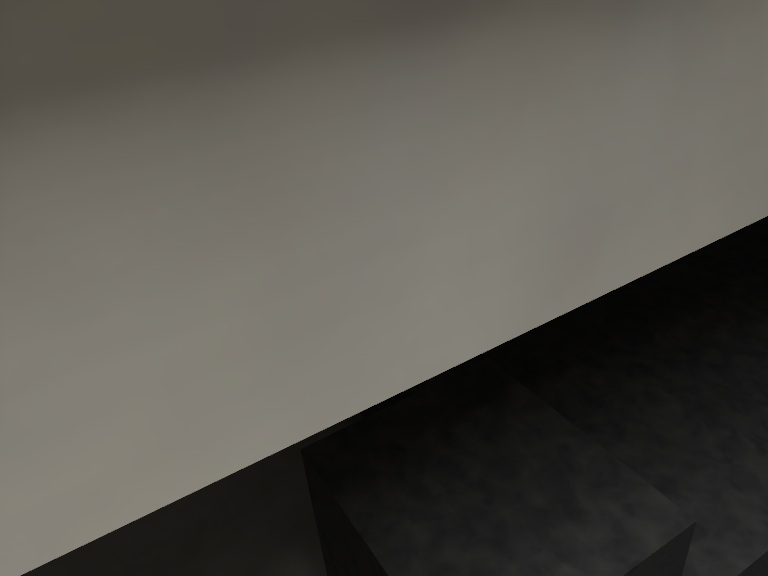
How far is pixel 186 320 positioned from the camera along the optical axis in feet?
1.05

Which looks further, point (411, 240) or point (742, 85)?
point (742, 85)

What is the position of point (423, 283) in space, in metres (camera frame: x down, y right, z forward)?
(-0.003, 0.024, 0.397)

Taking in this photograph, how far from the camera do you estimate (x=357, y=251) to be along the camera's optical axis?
360 millimetres

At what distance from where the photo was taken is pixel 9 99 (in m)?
0.24

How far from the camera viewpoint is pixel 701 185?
51.2 cm

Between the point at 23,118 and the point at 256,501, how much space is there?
1773 millimetres

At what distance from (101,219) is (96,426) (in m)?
0.11

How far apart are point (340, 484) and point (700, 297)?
115.0 centimetres

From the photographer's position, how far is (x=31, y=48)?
0.785 feet

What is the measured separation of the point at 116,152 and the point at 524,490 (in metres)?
0.95

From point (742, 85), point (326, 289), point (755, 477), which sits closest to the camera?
point (326, 289)

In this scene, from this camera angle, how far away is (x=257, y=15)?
10.90 inches

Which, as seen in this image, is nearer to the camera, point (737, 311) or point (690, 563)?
point (690, 563)

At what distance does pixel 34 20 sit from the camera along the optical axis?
23.6 centimetres

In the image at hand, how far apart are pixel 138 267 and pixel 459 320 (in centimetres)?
21.3

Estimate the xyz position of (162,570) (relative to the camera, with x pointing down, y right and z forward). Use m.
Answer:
(0.746, -0.585, 1.700)

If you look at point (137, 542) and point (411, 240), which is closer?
point (411, 240)

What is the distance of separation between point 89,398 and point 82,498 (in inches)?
2.42

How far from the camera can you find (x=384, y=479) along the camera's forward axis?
1107 mm

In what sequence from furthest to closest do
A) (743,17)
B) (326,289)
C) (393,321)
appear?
1. (743,17)
2. (393,321)
3. (326,289)

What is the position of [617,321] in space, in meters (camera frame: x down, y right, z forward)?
(0.086, 0.603, 1.660)

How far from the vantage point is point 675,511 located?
100.6 centimetres
